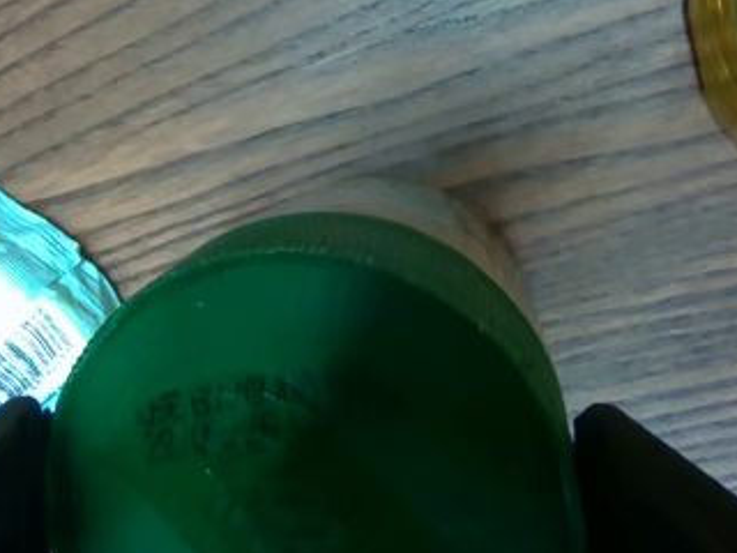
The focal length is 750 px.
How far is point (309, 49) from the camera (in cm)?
16.8
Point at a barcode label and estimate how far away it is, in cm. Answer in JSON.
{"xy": [33, 355], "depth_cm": 16.2}
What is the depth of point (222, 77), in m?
0.17
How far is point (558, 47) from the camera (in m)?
0.16
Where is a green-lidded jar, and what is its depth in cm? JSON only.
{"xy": [309, 425], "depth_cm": 8.2}
